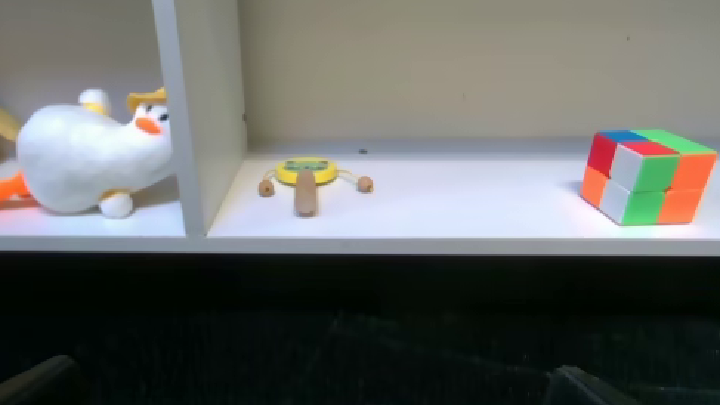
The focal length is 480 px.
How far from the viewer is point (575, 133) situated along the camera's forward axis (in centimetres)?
50.1

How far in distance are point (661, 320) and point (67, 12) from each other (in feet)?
1.754

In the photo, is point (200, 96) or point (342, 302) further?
point (342, 302)

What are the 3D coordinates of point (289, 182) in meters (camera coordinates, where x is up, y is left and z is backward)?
(0.016, 0.058, -0.391)

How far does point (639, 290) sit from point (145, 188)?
381mm

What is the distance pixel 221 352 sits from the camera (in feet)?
1.046

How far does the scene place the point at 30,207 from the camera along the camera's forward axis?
325 mm

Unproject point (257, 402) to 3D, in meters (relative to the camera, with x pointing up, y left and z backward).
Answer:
(-0.123, 0.063, -0.287)

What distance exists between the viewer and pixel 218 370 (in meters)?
0.307

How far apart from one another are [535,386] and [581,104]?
29.7 centimetres

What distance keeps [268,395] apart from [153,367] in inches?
3.26

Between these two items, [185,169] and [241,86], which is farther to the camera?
[241,86]

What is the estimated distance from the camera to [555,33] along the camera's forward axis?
0.459m

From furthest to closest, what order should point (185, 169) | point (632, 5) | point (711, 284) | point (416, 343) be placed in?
point (632, 5), point (711, 284), point (416, 343), point (185, 169)

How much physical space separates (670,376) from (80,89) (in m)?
0.520

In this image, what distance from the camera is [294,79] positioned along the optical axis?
0.454m

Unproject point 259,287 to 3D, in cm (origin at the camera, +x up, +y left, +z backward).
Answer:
(-6.7, 8.0, -37.6)

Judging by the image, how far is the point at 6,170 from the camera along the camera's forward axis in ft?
1.216

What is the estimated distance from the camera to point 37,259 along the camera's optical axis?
0.399 m

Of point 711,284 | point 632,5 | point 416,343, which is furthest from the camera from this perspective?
point 632,5

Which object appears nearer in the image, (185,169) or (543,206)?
(185,169)

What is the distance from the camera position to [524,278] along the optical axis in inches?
14.71

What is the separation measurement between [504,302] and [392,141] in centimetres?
19.3
